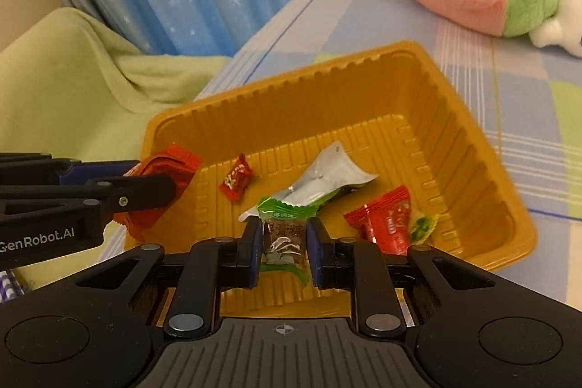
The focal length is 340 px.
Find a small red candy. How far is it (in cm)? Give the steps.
Pixel: (235, 177)
Edge pixels: (227, 198), (247, 161)
Apparent size = sqrt((247 - 227)**2 + (198 - 161)**2) = 42 px
Real size ~ 3.9 cm
Distance from the camera = focal length * real size / apparent size = 340 * 3.9 / 42 = 31.6 cm
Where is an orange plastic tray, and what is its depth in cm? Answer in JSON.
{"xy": [441, 85], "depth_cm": 24.3}
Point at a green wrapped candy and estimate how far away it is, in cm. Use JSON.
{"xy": [285, 238], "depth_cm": 13.2}
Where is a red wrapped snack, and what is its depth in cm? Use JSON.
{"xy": [388, 220], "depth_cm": 21.8}
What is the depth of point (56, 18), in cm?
91.4
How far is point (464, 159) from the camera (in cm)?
21.7
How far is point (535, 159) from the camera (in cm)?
24.5
